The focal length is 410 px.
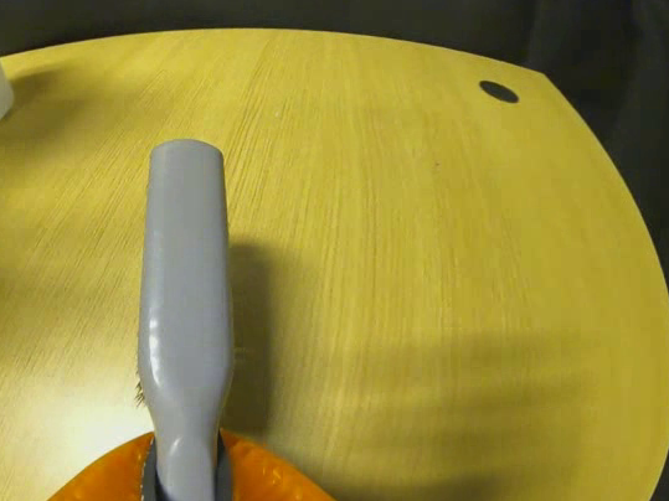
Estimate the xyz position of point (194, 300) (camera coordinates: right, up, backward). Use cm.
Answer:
(-3.9, -1.6, -10.5)

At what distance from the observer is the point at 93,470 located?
7.8cm

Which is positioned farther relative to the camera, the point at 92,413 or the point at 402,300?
the point at 402,300

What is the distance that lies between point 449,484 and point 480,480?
1.7 cm

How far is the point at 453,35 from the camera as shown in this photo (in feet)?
1.456

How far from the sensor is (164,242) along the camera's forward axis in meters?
0.110

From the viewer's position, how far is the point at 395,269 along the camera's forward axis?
201 millimetres

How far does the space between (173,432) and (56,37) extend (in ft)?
1.960

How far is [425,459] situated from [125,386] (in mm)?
135

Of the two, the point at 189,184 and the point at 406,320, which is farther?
the point at 406,320

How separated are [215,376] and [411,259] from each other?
13.4 centimetres

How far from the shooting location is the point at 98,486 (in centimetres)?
7.2

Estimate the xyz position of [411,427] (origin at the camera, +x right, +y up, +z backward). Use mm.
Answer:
(39, -82, -154)

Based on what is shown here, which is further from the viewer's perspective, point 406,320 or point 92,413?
point 406,320

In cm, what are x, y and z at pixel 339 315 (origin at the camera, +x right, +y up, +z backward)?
(0.3, -3.3, -18.0)

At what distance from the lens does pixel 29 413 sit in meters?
0.123

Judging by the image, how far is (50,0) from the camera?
12.88 inches

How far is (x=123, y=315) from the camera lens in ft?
0.536

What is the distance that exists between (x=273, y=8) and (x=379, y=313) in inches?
17.18

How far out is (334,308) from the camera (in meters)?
0.183
